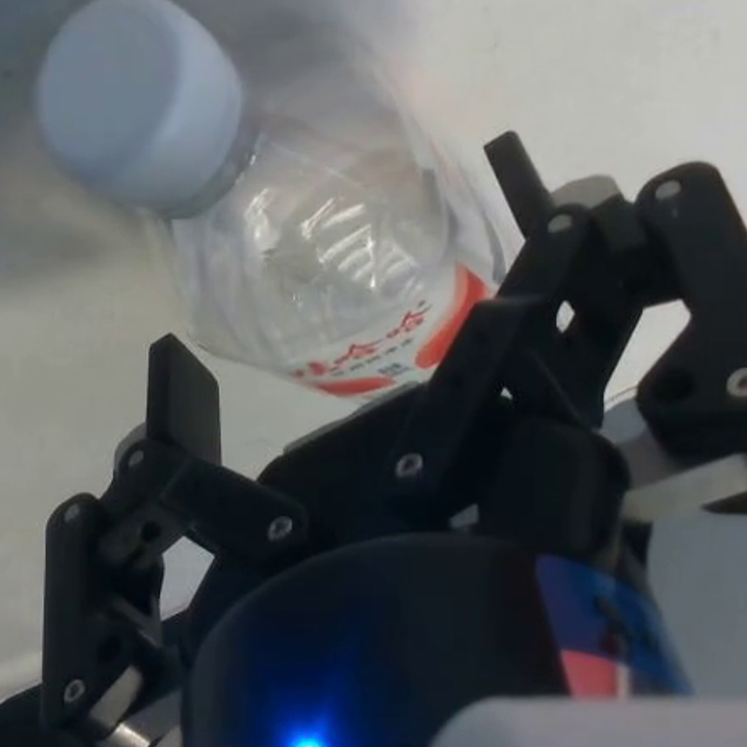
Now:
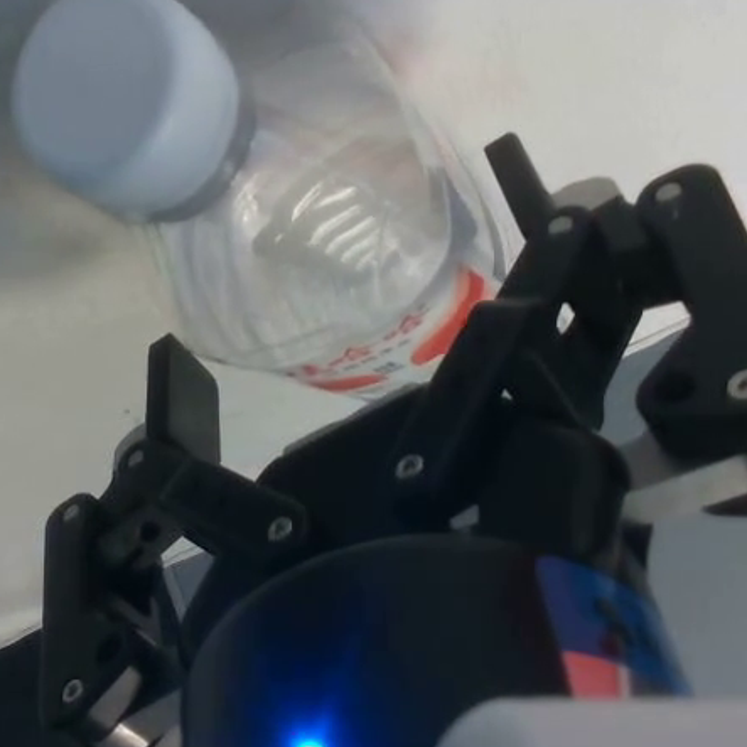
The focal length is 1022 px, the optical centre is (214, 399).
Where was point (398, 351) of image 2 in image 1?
[402, 351]
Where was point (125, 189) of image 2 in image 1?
[136, 181]
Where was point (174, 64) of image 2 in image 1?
[180, 65]
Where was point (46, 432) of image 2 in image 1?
[70, 455]
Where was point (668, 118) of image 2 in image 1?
[669, 141]
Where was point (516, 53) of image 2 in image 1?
[514, 74]
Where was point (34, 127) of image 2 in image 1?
[53, 126]
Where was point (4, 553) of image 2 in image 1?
[30, 584]
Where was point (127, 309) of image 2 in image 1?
[147, 327]
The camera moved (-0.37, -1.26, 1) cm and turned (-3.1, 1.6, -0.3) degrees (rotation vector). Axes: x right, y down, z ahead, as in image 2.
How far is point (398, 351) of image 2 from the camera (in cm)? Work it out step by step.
Same point in image 1: (402, 351)
Lens distortion: small
Without the rotation = (402, 351) rotated by (3.1, -1.6, 0.3) degrees = (374, 297)
Shift in y = 297 - 351 = -54 px
Pixels from centre = 297 - 399 = -102 px
Depth = (focal length · move down - pixels from centre · move ahead) / shift = (1022 · (-1.26) - (-102) · 1) / (-54) = (-1287.72 - (-102)) / (-54) = -1185.72 / (-54) = 22.0 cm
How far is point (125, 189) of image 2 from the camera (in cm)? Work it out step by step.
Same point in image 1: (136, 181)
Lens distortion: small
Without the rotation = (136, 181) rotated by (3.1, -1.6, 0.3) degrees = (107, 121)
Shift in y = 121 - 189 = -68 px
Pixels from centre = 121 - 399 = -278 px
Depth = (focal length · move down - pixels from centre · move ahead) / shift = (1022 · (-1.26) - (-278) · 1) / (-68) = (-1287.72 - (-278)) / (-68) = -1009.72 / (-68) = 14.8 cm
